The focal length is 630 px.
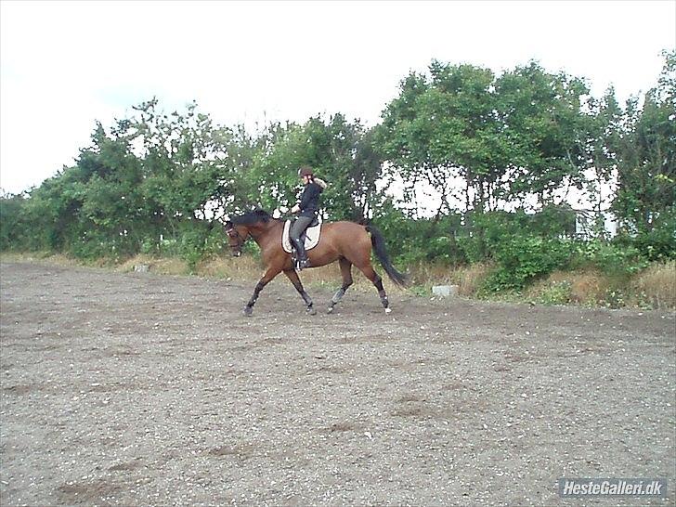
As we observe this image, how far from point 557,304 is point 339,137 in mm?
6458

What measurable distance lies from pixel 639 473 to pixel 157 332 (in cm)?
692

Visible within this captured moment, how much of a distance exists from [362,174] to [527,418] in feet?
34.3

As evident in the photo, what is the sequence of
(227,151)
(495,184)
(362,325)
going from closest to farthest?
(362,325)
(495,184)
(227,151)

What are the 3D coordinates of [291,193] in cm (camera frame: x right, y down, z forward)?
(-117, -149, 1581)

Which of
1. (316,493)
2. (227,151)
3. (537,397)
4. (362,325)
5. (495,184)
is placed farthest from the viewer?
(227,151)

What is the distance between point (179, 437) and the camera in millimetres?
4723

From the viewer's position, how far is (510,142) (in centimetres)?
1233

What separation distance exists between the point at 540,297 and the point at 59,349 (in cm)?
801

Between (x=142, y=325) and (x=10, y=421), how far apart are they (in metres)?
4.68

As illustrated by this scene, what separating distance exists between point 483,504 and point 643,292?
8315 millimetres

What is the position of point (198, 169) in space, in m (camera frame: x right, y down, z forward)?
(-4.25, -2.55, 19.27)

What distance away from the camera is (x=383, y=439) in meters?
4.59

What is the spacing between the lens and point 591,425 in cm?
484

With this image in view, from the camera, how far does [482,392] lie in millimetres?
5762

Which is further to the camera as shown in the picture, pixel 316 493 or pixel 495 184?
pixel 495 184

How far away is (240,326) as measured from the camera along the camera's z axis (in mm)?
9594

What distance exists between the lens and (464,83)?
12789 millimetres

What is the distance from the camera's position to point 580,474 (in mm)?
3969

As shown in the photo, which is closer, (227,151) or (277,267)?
(277,267)

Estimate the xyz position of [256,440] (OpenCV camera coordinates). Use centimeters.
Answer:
(-59, 136, 462)

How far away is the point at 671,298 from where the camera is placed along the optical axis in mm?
10312

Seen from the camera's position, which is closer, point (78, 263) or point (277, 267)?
point (277, 267)
